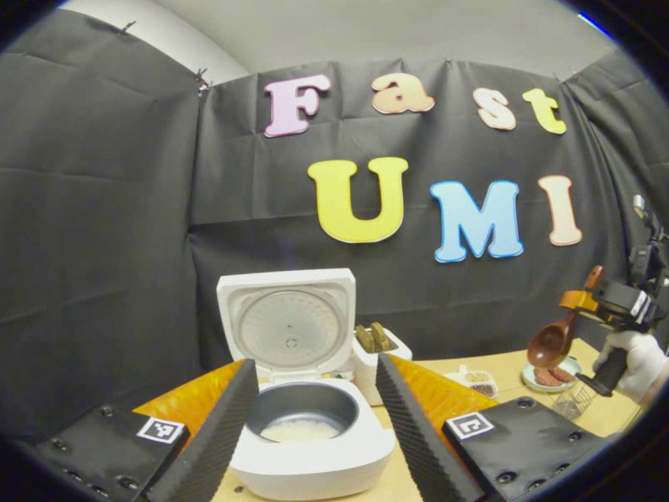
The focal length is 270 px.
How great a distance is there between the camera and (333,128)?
94.2cm

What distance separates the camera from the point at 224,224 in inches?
38.27

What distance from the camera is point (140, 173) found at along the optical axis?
28.82 inches

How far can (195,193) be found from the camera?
984 millimetres

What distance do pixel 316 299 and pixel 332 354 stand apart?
15.9 cm

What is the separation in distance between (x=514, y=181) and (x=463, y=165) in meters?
0.236

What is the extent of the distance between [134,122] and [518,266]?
5.213ft

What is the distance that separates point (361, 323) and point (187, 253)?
2.457 feet

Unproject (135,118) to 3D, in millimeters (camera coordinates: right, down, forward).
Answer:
(-740, -570, 667)

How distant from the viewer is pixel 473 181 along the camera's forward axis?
859mm

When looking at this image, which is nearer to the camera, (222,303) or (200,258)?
(222,303)

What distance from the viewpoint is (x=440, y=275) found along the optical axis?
90.0 centimetres

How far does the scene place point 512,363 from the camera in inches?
25.18

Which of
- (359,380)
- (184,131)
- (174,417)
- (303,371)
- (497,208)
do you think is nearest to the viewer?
(174,417)

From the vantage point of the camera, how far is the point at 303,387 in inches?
19.54

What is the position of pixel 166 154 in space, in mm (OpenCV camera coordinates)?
(-676, -449, 855)

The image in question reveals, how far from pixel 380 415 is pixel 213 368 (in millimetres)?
799

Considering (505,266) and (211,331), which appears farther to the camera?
(211,331)

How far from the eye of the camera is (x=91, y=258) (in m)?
0.543

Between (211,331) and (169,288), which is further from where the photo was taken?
(211,331)

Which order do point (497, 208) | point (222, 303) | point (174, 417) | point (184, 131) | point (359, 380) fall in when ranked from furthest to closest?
1. point (184, 131)
2. point (497, 208)
3. point (359, 380)
4. point (222, 303)
5. point (174, 417)

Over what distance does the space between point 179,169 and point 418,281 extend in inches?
42.38

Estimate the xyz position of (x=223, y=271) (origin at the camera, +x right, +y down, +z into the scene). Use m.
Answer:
(-0.436, 0.093, 0.973)
